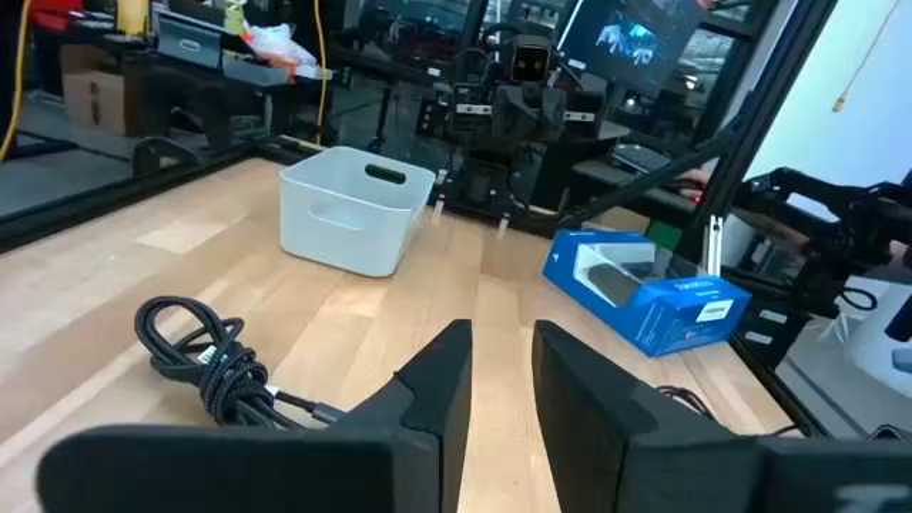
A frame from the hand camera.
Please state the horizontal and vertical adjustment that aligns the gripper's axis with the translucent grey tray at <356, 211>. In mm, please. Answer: Left 113 mm / down 53 mm
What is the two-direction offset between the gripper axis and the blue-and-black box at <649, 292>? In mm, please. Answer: Right 190 mm / down 143 mm
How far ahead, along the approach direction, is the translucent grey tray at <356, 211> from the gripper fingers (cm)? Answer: 34.5 cm
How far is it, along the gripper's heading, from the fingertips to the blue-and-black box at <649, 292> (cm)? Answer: 35.4 cm
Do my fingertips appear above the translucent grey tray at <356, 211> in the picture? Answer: No
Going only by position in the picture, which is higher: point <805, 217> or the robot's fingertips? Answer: Point <805, 217>
